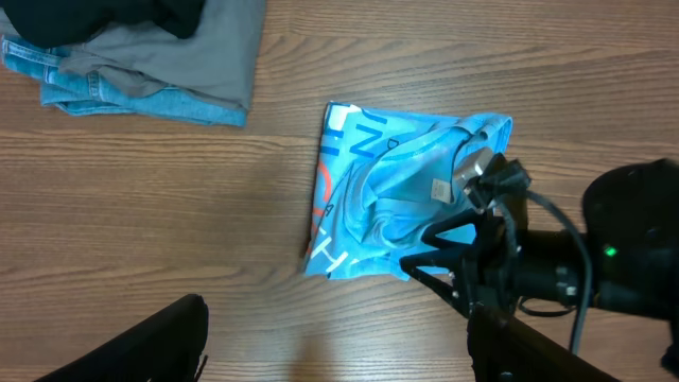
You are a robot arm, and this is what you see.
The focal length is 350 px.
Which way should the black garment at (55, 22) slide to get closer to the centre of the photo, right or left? Right.
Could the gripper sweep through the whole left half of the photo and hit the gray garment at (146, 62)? Yes.
